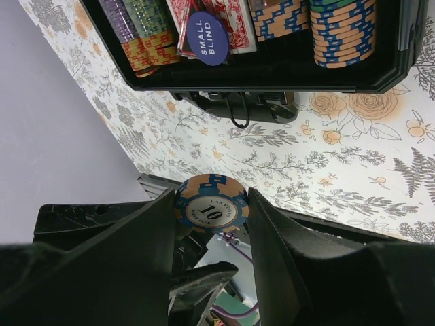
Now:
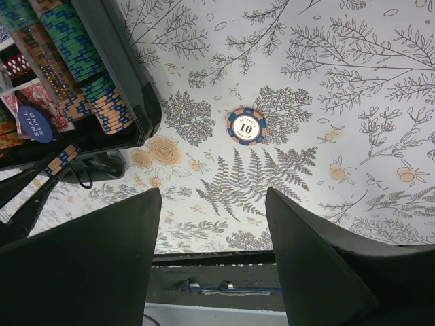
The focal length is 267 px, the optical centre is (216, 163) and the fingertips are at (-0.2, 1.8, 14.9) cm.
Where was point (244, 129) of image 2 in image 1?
out of view
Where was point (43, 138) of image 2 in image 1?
[212, 58]
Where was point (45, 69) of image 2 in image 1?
out of view
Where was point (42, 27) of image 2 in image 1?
out of view
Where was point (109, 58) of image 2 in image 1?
out of view
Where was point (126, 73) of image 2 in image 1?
out of view
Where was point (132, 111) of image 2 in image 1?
[407, 34]
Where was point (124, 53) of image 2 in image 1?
out of view
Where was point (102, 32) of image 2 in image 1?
out of view
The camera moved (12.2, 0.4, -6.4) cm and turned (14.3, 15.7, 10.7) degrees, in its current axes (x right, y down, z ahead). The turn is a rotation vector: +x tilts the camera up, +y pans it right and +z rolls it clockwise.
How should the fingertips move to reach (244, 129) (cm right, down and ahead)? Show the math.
In image 1: out of view, so can't triangulate
Depth by eye: about 26.5 cm
Right of the camera = (x - centre x) * depth / focal length = (244 - 216) * 26.5 / 267 = 2.8 cm
Down from the camera = (y - centre y) * depth / focal length = (129 - 163) * 26.5 / 267 = -3.4 cm
Offset = (right, down, depth) - fingertips = (2.8, -3.4, 26.5) - (-0.2, 1.8, 14.9) = (3.0, -5.2, 11.6) cm
Between the fingers? no
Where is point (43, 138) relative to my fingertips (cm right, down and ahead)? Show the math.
In image 1: (212, 58)
Lens distortion: small
With the camera's turn undone = (212, 58) rotated by (-14.3, -15.7, -10.7) degrees = (126, 135)
Parallax in x = 126 - 43 = 83 px
Pixels from centre = 126 - 216 = -90 px
Depth = (focal length * move right - pixels from centre * move ahead) / parallax = (267 * 12.2 - (-90) * (-6.4)) / 83 = (3257.4 - 576) / 83 = 2681.4 / 83 = 32.3 cm
Right of the camera: about -21.1 cm
Down from the camera: about -3.2 cm
Offset = (right, down, depth) - fingertips = (-21.1, -3.2, 32.3) - (-0.2, 1.8, 14.9) = (-20.9, -5.0, 17.4) cm
Between the fingers? no
